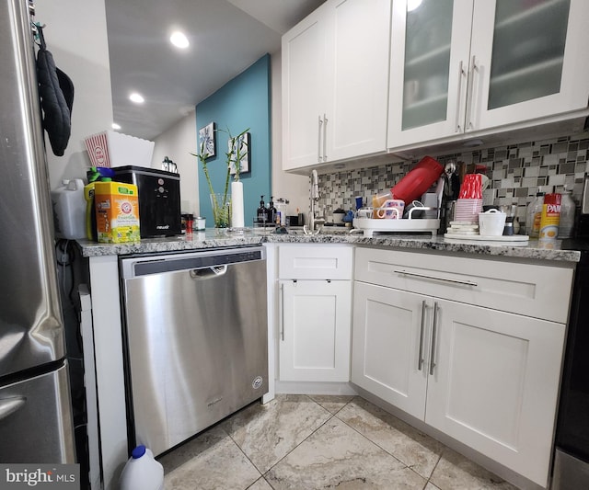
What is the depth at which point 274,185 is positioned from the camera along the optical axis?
2.45m

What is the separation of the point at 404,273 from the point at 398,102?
877 mm

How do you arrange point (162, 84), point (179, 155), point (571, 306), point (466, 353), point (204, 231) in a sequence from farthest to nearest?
point (179, 155)
point (162, 84)
point (204, 231)
point (466, 353)
point (571, 306)

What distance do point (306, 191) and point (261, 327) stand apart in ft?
4.20

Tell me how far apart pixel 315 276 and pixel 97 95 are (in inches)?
54.0

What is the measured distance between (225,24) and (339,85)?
117 centimetres

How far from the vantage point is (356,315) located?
1.31 metres

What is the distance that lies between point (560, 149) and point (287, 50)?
1667 millimetres

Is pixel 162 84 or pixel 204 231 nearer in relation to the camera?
pixel 204 231

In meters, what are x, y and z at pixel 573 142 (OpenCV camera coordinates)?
(1.21, -0.44, 1.12)

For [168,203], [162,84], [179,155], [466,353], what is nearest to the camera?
[466,353]

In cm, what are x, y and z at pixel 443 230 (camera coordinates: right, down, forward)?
(81, -8, 142)

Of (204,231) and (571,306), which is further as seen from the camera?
(204,231)

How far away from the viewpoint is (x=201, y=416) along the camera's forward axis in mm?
1053

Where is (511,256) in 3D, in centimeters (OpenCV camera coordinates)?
(70, 4, 84)

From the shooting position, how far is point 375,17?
4.42 ft

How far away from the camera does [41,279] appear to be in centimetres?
46

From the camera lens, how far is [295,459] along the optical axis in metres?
1.04

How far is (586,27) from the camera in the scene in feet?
2.86

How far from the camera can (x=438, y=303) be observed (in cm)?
103

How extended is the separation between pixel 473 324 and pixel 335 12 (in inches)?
70.0

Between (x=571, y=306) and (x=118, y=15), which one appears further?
(x=118, y=15)

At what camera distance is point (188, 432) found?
40.2 inches
